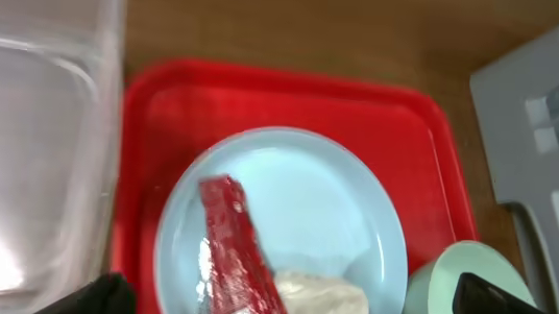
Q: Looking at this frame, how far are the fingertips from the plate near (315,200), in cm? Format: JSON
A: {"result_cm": 17.5}
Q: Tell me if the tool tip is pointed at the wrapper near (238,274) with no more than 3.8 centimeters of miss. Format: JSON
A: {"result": false}
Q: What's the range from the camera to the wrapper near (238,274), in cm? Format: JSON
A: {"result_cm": 20.7}
